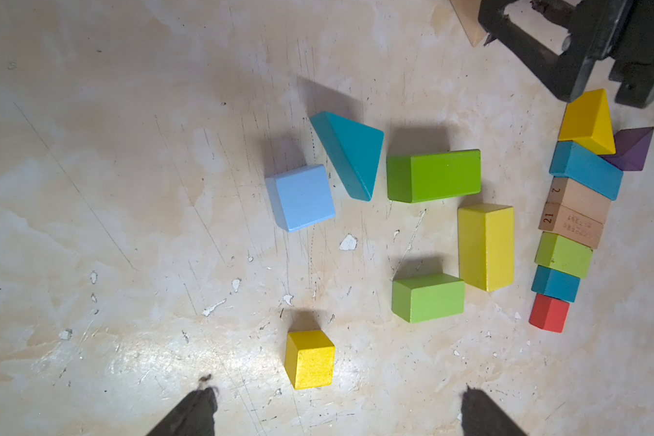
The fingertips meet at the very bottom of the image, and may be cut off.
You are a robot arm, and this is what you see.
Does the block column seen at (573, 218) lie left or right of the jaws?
Right.
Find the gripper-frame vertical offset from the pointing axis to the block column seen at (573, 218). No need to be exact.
Down: 2 inches.
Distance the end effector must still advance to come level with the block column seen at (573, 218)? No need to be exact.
Approximately 8 inches.
